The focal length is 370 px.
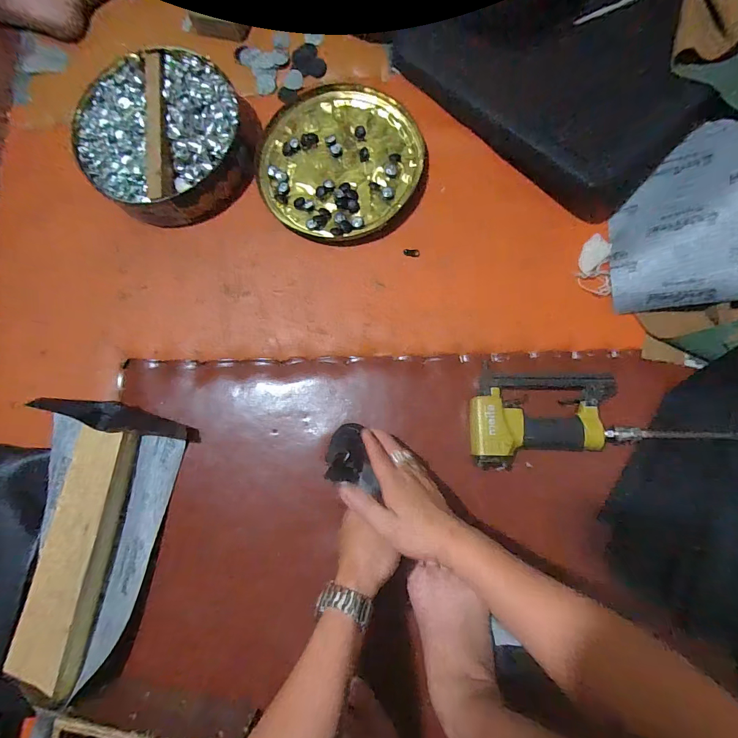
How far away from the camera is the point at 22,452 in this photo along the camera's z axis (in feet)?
1.778

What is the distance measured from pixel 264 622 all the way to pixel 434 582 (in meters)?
0.245

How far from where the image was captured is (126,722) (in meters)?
0.456

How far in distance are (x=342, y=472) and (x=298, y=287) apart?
282mm

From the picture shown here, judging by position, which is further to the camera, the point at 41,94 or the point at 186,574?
the point at 41,94

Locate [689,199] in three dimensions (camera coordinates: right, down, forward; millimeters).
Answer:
(430, -227, 496)

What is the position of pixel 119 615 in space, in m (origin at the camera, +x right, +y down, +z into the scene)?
(-0.334, 0.330, 0.497)

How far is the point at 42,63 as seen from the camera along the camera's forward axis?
24.21 inches

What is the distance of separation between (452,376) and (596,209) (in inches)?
12.76

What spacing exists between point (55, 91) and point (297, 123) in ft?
1.356

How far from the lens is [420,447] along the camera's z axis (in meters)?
0.549

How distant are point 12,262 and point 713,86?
1078 mm

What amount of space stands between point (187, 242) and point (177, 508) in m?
0.407

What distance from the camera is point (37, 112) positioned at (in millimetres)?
614

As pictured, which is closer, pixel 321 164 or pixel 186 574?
pixel 186 574

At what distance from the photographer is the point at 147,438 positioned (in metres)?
0.537

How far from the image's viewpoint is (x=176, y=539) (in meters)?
0.530

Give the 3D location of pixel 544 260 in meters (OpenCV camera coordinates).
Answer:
(0.266, -0.164, 0.563)

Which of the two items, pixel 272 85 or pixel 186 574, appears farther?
pixel 272 85

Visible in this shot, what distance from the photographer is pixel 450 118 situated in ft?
1.923

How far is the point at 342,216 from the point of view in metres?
0.578
